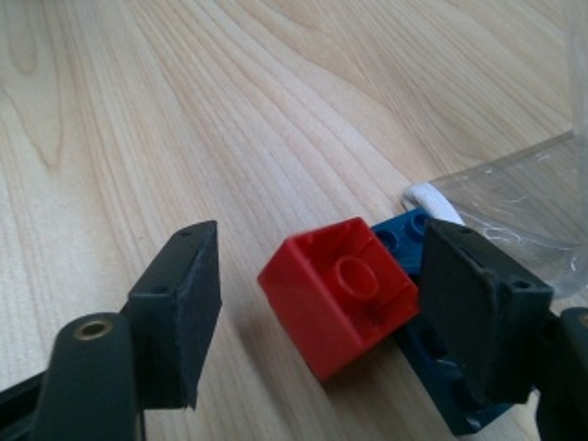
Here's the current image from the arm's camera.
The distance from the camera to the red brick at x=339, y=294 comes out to 3.4 in.
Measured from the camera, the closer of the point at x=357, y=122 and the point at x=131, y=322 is the point at x=131, y=322.
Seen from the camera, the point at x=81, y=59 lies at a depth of 6.3 in.
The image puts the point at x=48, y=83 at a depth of 5.9 in.
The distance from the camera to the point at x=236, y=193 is 5.5 in.
